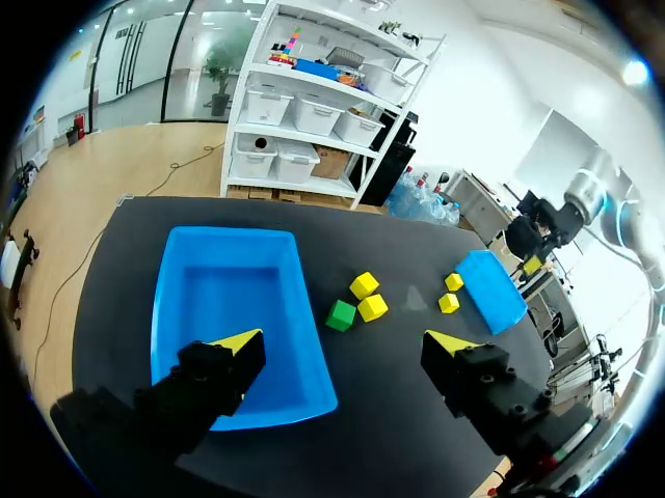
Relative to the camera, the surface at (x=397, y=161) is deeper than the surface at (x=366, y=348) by 1.45 meters.
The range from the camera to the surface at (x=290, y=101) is 1.30 meters.
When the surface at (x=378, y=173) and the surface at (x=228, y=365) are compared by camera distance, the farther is the surface at (x=378, y=173).
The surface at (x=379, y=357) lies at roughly 0.29 meters from the camera.
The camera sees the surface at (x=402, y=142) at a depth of 1.67 meters.
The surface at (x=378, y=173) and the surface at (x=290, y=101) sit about 0.97 meters from each other.
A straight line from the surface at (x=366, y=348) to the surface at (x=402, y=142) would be 1.83 meters long.
